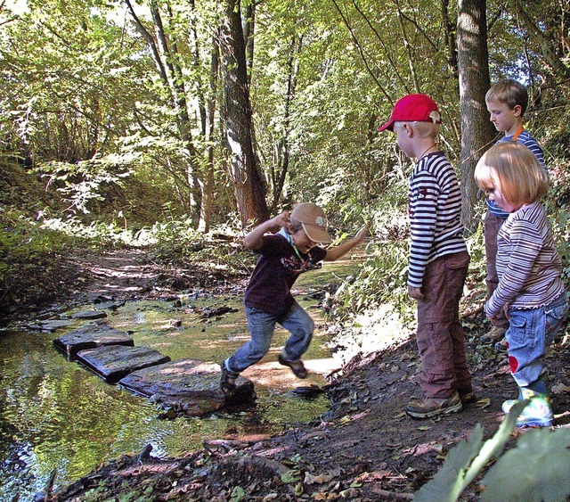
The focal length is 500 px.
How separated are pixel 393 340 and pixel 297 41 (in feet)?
47.6

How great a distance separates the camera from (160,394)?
165 inches

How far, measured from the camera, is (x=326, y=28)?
1220 cm

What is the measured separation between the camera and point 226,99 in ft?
35.7

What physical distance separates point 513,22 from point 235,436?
7.95 meters

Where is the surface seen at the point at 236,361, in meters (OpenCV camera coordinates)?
(-0.38, 0.87, 3.98)

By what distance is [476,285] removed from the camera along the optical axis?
5270 millimetres

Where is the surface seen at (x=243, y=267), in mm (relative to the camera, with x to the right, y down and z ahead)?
(-892, 364, 10836)

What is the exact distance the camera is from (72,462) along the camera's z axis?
3.10 meters

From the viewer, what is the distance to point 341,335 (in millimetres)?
5629

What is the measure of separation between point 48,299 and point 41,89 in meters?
5.40

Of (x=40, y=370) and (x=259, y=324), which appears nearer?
(x=259, y=324)

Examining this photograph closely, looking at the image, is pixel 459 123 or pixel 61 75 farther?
pixel 61 75

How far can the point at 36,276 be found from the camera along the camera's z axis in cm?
845

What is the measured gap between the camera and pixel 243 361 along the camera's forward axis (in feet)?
13.0

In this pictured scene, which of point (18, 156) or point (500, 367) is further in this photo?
point (18, 156)

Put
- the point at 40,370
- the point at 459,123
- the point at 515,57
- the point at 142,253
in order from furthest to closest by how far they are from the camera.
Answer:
the point at 142,253
the point at 515,57
the point at 459,123
the point at 40,370

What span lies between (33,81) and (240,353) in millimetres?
9788

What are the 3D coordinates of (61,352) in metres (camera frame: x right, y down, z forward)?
(-2.47, 1.13, 5.58)

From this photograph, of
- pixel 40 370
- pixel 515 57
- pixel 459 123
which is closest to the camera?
pixel 40 370

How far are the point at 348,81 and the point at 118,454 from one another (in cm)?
1252

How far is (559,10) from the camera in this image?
6.94m

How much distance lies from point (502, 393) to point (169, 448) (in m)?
2.22
